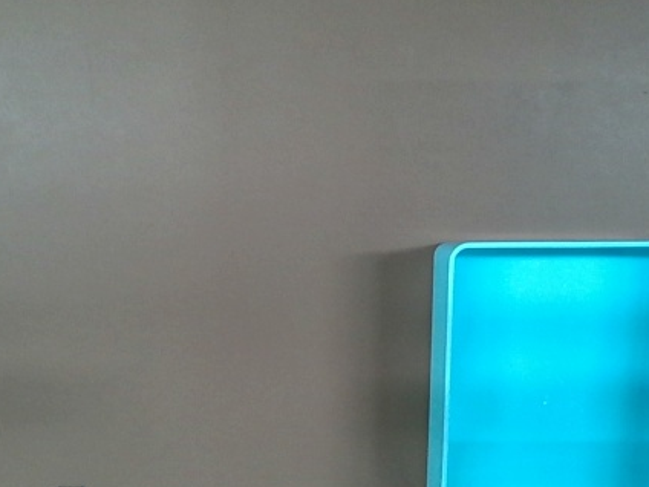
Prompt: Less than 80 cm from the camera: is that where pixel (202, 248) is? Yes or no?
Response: yes

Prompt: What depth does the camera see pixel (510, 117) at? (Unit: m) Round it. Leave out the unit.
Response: 0.54

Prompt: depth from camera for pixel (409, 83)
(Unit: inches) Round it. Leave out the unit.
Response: 21

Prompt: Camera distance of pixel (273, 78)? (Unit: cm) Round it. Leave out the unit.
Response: 53

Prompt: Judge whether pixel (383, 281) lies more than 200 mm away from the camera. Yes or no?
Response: yes

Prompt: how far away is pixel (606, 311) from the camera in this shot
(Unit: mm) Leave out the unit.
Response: 561

